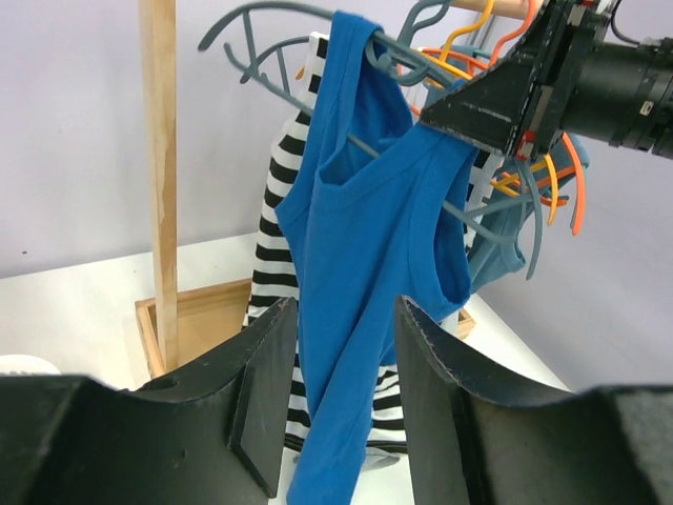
How far into the scene is point 14,144, counting from the camera, in centimeters? Roughly is fine. Just the number.
57
What's the distance to point 258,256 from the camera position, in centimeters? Roughly is fine. Just the number.
57
Please determine how far apart point 510,401 and point 258,256 are. (in centimeters) Roughly is fine. Just the number.
53
